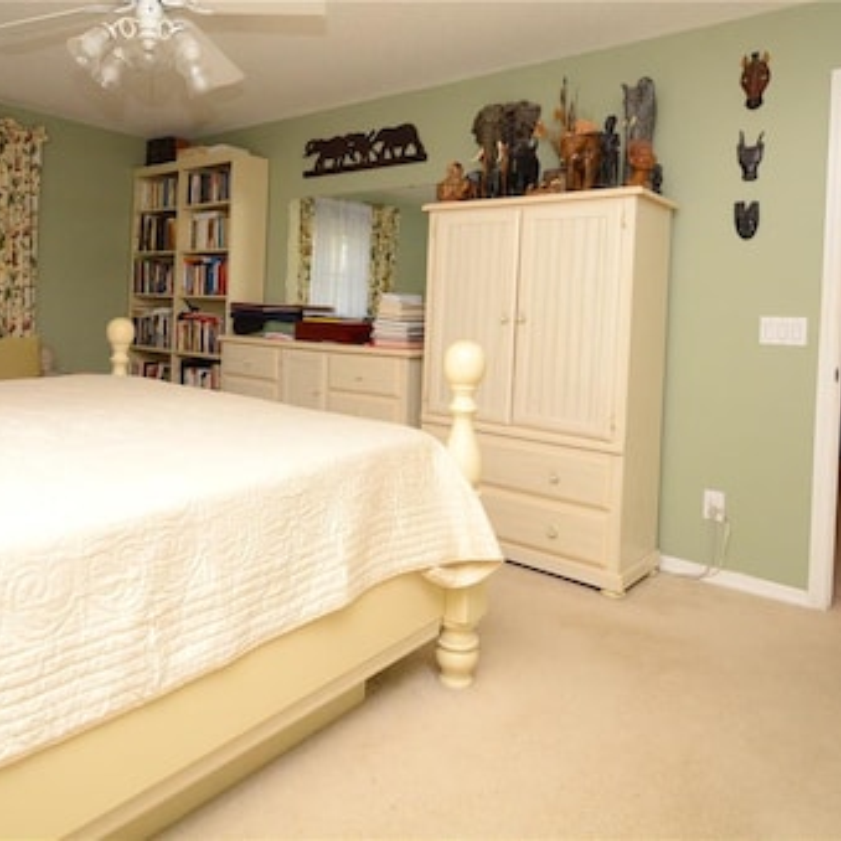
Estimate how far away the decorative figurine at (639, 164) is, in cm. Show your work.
Edge pixels: (643, 139), (643, 188)
Real size ≈ 19.3 cm
Size in pixels = 188 - 139 = 49 px
Focal length ≈ 800 px
Depth = focal length × real size / size in pixels = 800 × 19.3 / 49 = 315.1 cm
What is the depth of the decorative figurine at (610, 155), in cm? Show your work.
Edge pixels: (614, 114), (608, 187)
Real size ≈ 30.2 cm
Size in pixels = √((614 - 608)² + (187 - 114)²) = 73 px
Depth = focal length × real size / size in pixels = 800 × 30.2 / 73 = 331.0 cm
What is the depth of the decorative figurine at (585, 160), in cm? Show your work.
Edge pixels: (582, 131), (582, 190)
Real size ≈ 23.5 cm
Size in pixels = 190 - 131 = 59 px
Depth = focal length × real size / size in pixels = 800 × 23.5 / 59 = 318.6 cm
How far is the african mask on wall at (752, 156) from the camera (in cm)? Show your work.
Edge pixels: (745, 133), (743, 181)
Real size ≈ 18.5 cm
Size in pixels = √((745 - 743)² + (181 - 133)²) = 48 px
Depth = focal length × real size / size in pixels = 800 × 18.5 / 48 = 308.3 cm
